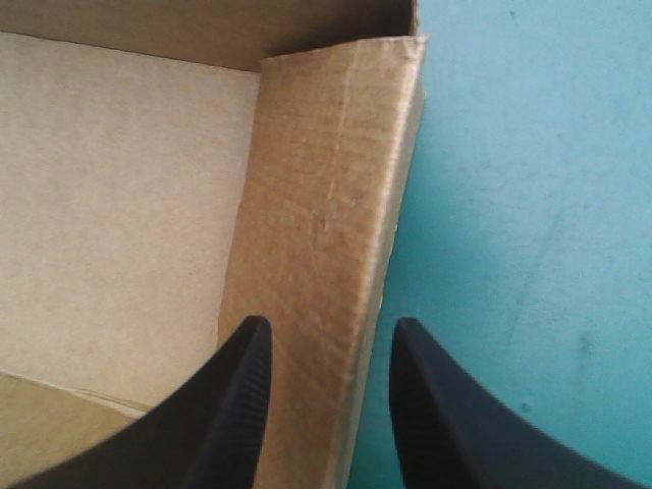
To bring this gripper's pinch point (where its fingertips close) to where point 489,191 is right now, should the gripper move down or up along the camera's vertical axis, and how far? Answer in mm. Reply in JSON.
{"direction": "up", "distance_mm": 45}

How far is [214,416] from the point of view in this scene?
0.076 m

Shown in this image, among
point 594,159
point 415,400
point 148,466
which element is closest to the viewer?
point 148,466

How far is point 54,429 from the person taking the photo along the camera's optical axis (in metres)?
0.242

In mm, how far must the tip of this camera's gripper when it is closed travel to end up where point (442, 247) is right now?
119

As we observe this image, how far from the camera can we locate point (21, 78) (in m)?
0.260

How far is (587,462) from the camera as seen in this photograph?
0.067 metres

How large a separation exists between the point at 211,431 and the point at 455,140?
0.182 metres

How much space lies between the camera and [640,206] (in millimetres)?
212

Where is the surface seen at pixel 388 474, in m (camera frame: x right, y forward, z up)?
(0.030, 0.237, -0.118)

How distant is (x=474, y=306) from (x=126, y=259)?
0.561 ft

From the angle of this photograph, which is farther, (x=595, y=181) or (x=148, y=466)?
(x=595, y=181)

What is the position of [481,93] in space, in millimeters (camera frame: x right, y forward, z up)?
(69, 222, 56)

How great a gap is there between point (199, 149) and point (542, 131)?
0.158 metres

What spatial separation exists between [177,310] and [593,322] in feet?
0.629

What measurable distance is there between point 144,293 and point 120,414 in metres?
0.062

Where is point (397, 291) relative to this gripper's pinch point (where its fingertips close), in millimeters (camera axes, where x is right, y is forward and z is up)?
(32, 110, -1)

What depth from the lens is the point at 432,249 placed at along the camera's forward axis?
0.228 m

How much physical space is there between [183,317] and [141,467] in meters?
0.197

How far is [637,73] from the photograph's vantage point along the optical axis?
0.693ft

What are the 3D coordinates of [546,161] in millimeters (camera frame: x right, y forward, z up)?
(96, 218, 26)

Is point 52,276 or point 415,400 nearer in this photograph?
point 415,400

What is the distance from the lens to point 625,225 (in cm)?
21.4

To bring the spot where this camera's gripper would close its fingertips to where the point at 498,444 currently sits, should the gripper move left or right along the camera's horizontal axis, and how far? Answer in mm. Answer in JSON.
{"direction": "right", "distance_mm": 23}

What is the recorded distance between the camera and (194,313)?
252 millimetres

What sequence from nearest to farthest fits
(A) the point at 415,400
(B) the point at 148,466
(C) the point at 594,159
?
(B) the point at 148,466
(A) the point at 415,400
(C) the point at 594,159
